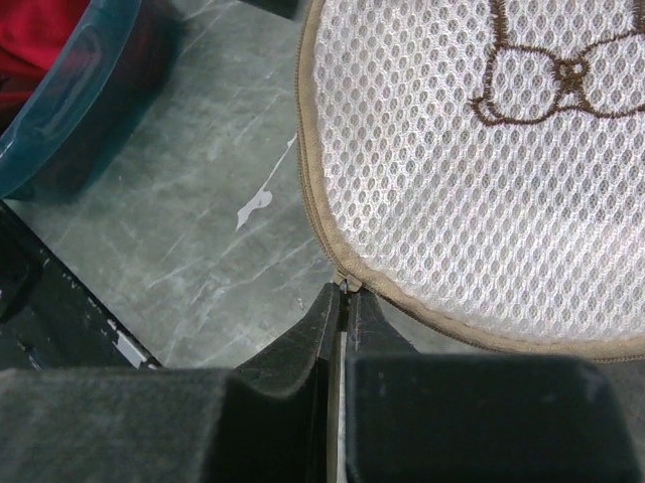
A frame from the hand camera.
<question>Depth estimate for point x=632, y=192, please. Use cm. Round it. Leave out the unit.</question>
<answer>11</answer>
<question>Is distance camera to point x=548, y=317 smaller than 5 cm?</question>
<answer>no</answer>
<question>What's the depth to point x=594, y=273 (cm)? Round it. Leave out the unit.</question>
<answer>11</answer>
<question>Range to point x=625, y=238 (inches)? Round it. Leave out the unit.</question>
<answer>4</answer>
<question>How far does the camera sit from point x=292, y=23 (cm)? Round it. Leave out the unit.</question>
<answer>32</answer>
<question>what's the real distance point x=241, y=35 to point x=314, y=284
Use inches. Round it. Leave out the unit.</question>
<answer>8</answer>
